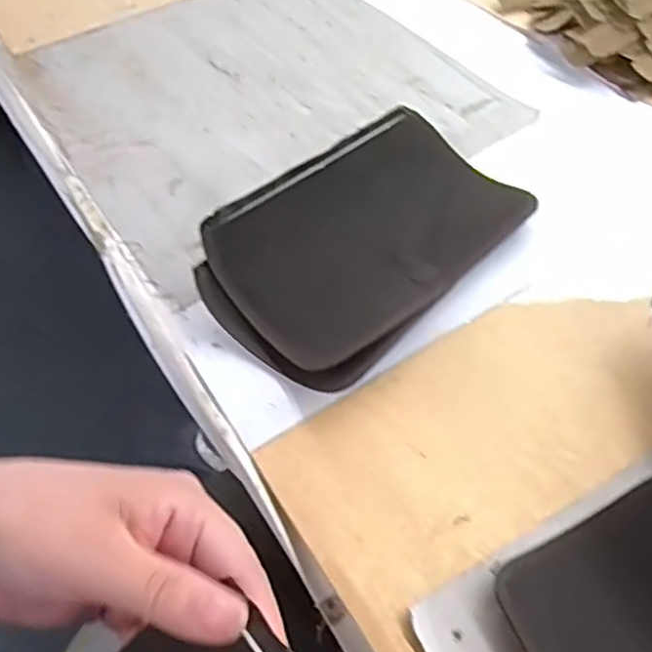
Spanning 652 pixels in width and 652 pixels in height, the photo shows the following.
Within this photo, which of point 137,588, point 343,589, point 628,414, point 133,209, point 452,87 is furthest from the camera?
point 452,87

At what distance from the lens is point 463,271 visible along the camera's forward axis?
1.549 ft

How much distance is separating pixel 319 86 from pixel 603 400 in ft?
1.30

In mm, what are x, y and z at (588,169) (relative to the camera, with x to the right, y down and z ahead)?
(213, -127, 551)

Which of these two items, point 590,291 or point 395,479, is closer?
point 395,479

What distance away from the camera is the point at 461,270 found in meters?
0.47

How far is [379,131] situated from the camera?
52.3 centimetres

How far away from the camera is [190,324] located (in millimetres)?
482

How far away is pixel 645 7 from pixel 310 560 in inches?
21.60

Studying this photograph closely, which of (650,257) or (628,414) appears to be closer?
(628,414)

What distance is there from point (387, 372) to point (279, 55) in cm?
39.4

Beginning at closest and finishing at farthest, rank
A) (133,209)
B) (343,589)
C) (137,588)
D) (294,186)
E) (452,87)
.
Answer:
(137,588) → (343,589) → (294,186) → (133,209) → (452,87)

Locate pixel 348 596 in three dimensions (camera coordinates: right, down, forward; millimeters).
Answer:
(13, 150, 377)

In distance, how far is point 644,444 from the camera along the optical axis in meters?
0.43

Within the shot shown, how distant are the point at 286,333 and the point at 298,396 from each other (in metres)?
0.04

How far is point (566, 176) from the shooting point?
547mm

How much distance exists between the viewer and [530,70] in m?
0.64

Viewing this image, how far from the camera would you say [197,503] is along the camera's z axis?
25.4 cm

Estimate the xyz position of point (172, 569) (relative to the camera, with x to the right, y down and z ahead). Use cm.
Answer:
(-5.1, 8.0, 22.4)

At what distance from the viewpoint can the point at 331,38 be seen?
27.91 inches

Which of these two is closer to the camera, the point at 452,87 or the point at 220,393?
the point at 220,393

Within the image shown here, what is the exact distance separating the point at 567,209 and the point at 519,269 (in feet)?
0.24

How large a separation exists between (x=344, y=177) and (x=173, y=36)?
0.33 metres
